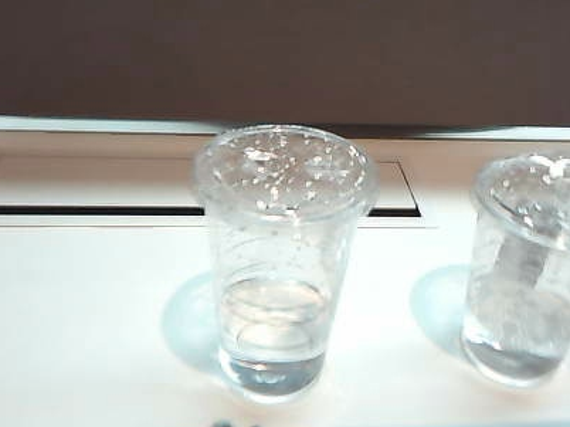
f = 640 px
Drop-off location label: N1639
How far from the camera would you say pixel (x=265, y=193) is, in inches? 12.5 inches
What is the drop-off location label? N1639
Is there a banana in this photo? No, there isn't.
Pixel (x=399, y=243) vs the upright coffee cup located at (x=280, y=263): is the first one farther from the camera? yes
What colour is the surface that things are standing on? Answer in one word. White
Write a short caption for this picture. Clear cups with droplets under their lids
